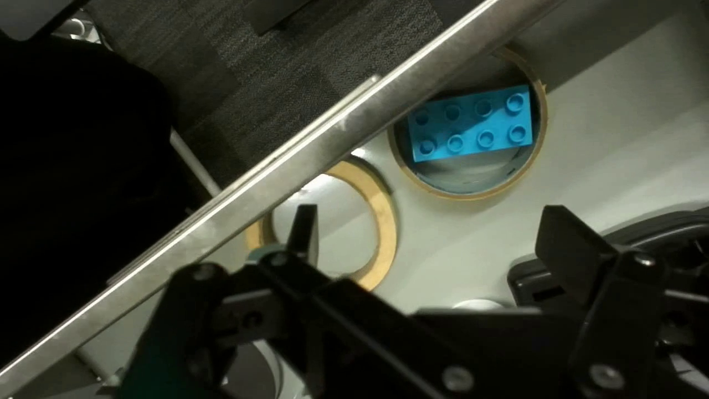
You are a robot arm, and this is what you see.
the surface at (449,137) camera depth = 21.7 centimetres
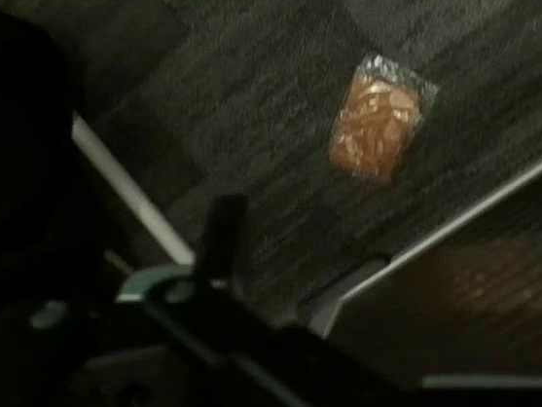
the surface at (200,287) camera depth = 11.8 centimetres
